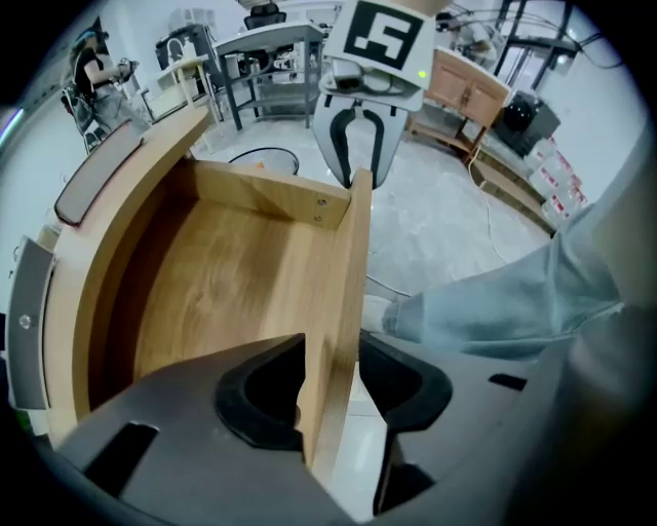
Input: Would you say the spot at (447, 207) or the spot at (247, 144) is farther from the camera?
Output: The farther one is the spot at (247, 144).
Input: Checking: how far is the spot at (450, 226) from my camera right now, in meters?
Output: It's roughly 0.648 m from the lens.
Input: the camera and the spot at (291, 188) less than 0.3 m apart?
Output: Yep
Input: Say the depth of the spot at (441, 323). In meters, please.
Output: Its depth is about 0.260 m.
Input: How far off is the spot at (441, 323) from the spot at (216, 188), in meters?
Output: ~0.428 m
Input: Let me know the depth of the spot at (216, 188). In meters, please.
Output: It's 0.147 m away.
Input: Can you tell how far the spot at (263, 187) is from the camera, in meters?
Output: It's roughly 0.165 m from the lens.
